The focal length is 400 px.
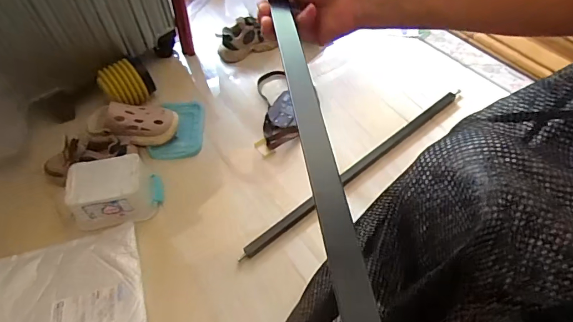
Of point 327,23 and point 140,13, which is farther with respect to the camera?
point 140,13

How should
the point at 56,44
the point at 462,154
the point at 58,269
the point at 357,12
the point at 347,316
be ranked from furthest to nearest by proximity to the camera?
the point at 56,44
the point at 58,269
the point at 357,12
the point at 462,154
the point at 347,316

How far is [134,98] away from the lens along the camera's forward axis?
105.8 cm

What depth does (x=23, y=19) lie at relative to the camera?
0.857 m

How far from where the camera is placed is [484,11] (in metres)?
0.339

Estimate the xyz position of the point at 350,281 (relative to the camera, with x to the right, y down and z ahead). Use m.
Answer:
(0.034, 0.064, 0.213)

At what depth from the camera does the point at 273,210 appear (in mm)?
852

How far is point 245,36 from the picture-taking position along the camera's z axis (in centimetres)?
112.8

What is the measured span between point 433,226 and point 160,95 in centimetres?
93.8

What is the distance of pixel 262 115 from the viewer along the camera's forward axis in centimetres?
103.9

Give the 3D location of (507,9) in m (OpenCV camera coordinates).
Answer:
(0.181, -0.124, 0.330)

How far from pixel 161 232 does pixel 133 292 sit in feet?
0.436

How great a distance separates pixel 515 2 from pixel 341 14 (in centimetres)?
14.7

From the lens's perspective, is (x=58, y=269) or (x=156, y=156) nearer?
(x=58, y=269)

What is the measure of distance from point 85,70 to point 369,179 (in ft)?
2.474

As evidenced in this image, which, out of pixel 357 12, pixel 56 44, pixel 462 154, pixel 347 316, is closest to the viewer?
pixel 347 316

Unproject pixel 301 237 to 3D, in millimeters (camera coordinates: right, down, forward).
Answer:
(31, 156, 815)

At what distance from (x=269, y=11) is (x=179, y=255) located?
582 millimetres

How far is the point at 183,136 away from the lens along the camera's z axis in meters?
0.993

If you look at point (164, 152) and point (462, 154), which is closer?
point (462, 154)

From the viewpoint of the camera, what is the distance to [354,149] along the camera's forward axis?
0.957 m

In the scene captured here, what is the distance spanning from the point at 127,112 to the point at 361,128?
22.22 inches

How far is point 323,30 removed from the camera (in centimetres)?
40.3
